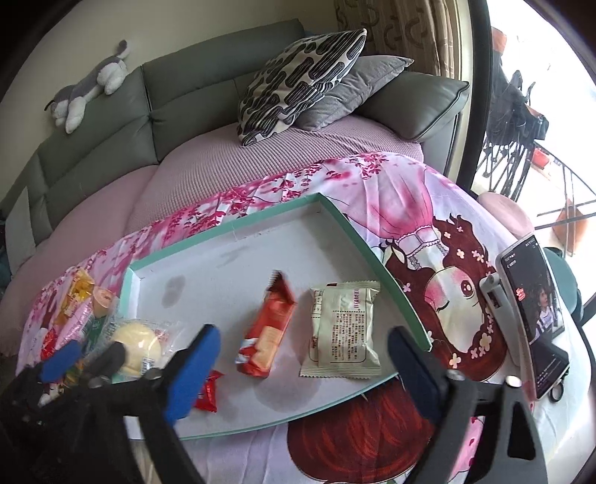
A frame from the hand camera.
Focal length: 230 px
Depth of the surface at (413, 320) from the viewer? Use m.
0.166m
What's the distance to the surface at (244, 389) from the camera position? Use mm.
170mm
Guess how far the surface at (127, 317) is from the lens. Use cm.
21.8cm
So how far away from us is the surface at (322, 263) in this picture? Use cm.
24.7cm
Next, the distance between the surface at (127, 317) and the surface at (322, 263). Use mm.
249mm
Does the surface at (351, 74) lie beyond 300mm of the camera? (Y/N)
Y
